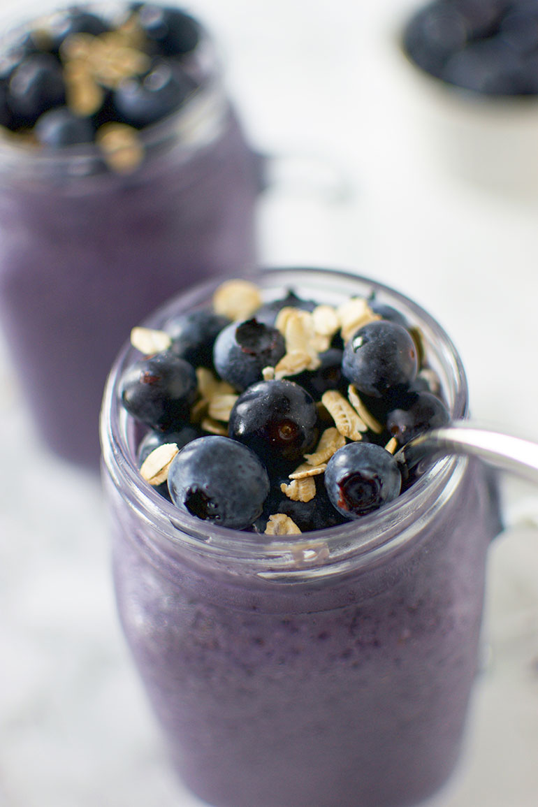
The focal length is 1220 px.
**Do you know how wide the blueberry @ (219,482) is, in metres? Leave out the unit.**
0.018

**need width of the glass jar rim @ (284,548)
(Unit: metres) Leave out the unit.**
0.066

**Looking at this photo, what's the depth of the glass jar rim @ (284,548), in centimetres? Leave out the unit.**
21.8

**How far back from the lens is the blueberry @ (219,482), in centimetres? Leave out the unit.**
22.0

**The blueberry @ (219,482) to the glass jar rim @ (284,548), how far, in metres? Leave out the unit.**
0.017

